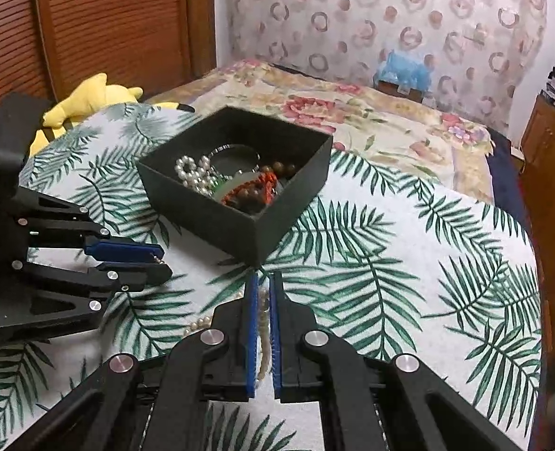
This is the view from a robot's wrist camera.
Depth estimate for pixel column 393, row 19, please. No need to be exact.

1.5m.

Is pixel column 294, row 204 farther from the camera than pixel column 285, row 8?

No.

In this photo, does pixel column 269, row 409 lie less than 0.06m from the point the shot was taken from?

No.

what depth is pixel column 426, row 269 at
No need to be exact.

0.2m.

